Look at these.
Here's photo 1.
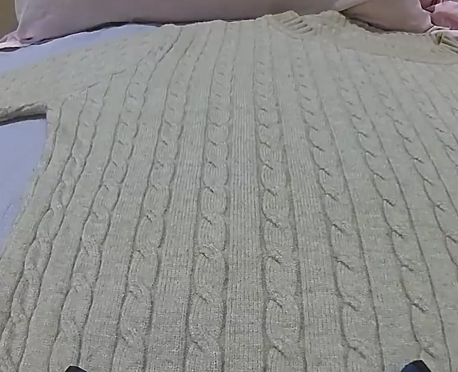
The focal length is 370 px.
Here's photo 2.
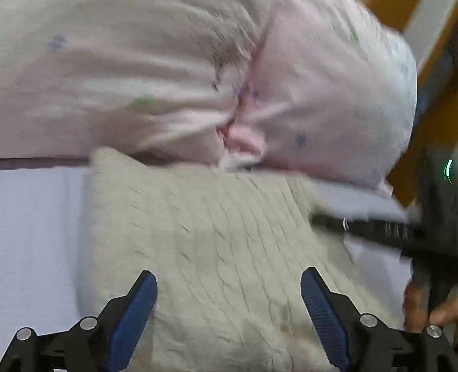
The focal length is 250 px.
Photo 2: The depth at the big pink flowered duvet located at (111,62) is 182mm.
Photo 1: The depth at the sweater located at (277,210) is 157mm.
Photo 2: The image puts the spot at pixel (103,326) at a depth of 67mm.
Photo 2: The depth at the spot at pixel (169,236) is 161mm.
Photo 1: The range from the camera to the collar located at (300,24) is 341mm.
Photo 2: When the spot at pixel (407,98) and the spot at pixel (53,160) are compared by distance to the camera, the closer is the spot at pixel (53,160).
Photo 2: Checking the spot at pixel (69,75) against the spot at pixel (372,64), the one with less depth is the spot at pixel (69,75).
